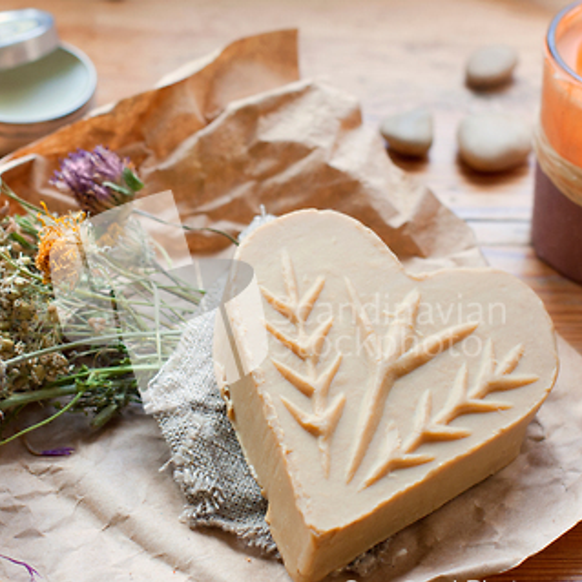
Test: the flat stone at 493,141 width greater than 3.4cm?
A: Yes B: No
B
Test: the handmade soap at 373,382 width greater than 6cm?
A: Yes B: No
A
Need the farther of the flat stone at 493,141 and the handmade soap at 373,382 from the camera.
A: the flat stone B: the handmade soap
A
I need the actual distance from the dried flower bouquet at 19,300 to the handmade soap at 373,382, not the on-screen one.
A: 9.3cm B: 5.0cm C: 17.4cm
A
